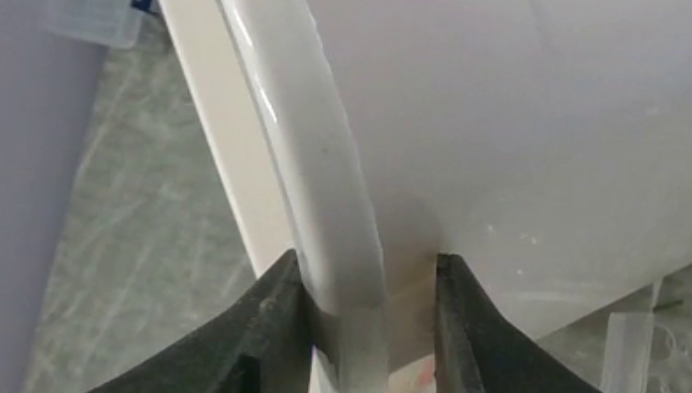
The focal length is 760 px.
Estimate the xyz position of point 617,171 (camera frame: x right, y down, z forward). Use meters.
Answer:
(0.057, -0.005, 0.156)

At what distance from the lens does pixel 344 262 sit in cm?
11.4

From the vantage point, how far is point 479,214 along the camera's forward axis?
0.460 ft

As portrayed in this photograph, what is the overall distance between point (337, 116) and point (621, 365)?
0.874ft

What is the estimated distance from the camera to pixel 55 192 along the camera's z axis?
0.697 meters

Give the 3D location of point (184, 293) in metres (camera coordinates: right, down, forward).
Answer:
(-0.112, 0.068, 0.547)

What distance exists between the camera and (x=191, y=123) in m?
0.564

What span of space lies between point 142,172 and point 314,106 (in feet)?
1.701

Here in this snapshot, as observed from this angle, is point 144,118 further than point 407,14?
Yes

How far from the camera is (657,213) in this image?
7.15 inches

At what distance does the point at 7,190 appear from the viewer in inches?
26.30

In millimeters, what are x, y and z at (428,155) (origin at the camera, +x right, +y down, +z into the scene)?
(14, -7, 126)

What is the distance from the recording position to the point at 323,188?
109mm

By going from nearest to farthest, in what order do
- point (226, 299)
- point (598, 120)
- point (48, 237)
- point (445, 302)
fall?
point (445, 302) < point (598, 120) < point (226, 299) < point (48, 237)

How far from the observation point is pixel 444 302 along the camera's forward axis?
113 millimetres

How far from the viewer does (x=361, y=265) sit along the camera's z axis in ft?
0.380

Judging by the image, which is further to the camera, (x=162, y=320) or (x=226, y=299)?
(x=162, y=320)

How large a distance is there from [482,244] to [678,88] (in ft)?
0.166

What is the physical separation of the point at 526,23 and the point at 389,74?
0.095ft

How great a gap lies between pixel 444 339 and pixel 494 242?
55 mm

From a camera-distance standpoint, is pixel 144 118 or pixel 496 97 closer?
pixel 496 97

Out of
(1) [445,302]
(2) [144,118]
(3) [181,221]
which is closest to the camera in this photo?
(1) [445,302]
